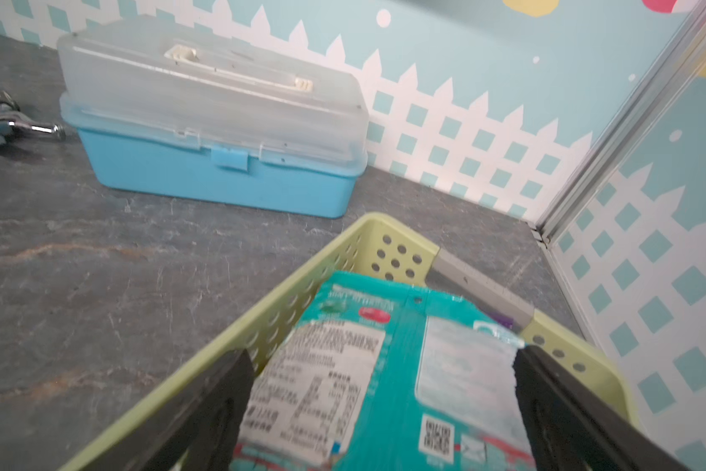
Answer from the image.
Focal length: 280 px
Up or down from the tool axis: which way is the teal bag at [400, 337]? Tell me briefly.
You'd move down.
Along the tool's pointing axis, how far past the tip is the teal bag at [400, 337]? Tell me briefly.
It's 4 cm.
